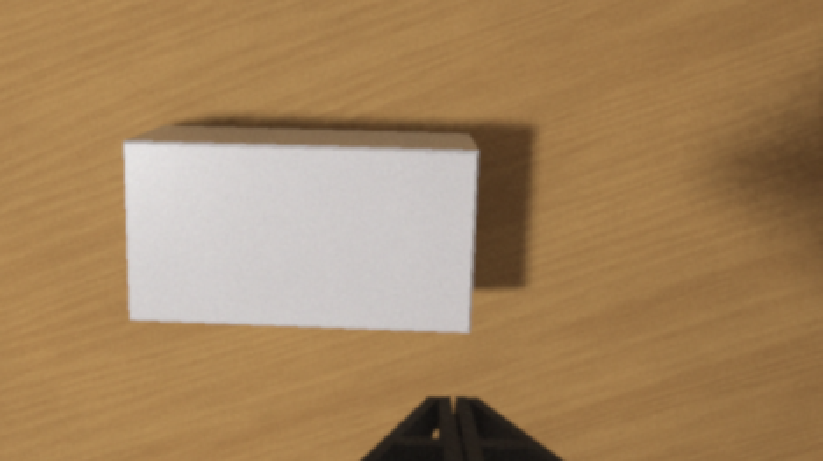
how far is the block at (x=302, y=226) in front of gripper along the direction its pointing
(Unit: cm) 10.9cm.
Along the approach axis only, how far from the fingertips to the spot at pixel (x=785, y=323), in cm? 14.7cm.
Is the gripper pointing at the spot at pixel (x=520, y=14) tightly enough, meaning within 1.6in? No.
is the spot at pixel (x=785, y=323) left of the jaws No.
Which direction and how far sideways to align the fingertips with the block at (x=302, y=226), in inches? 1.5in left.
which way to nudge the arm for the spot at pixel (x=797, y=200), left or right Right.
